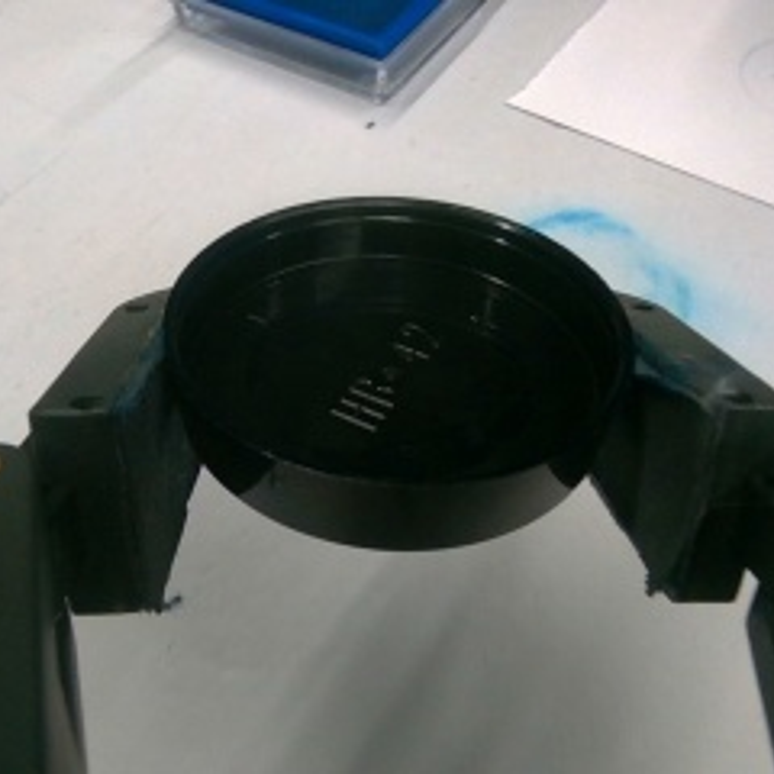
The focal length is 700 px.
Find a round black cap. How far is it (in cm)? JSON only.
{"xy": [395, 372], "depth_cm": 9.2}
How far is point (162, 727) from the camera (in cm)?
12.9
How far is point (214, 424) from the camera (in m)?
0.075
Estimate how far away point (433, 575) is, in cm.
14.0
